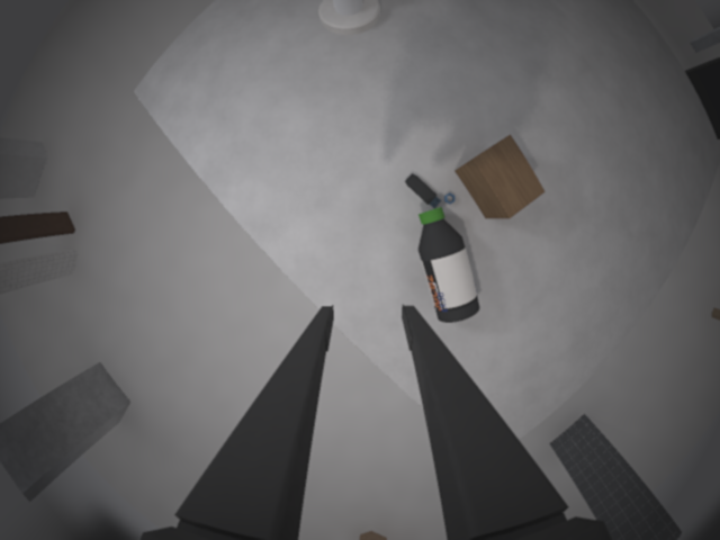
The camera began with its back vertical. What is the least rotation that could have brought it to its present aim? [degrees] 79
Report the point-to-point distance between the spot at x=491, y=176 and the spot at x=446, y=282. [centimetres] 12.8
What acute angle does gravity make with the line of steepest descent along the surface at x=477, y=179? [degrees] 0
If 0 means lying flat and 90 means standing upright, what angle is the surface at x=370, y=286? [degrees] 0
